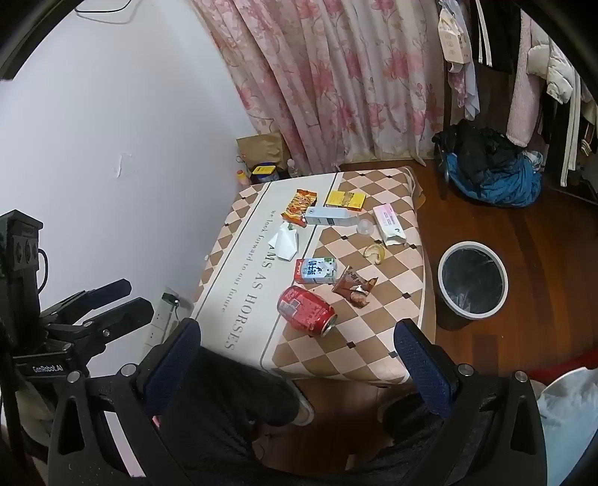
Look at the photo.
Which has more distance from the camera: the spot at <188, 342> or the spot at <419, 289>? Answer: the spot at <419, 289>
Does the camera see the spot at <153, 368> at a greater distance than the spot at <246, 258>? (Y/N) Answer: N
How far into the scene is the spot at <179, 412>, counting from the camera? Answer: 293 mm
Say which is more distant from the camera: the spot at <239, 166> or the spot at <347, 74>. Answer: the spot at <239, 166>
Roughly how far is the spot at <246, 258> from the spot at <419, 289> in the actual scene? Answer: 425 mm
